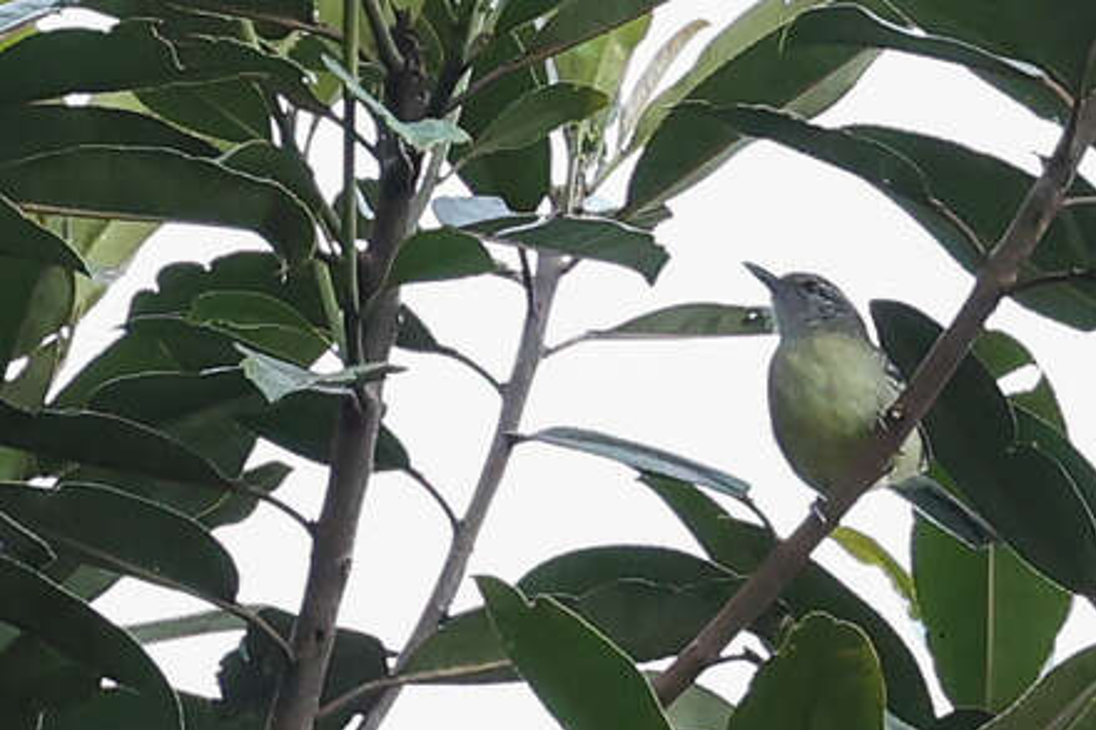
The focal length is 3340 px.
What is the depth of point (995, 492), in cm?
85.5
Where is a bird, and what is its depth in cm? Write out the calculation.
Position in the image: (843, 399)
Endpoints: (748, 262), (970, 544)
Apparent span = sqrt((970 - 748)**2 + (544 - 262)**2) = 359 px
Actual span ~ 11.4 cm
Depth = focal length * actual span / apparent span = 3340 * 11.4 / 359 = 106.1 cm
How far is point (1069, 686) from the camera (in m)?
0.774
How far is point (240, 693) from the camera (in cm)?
91.0
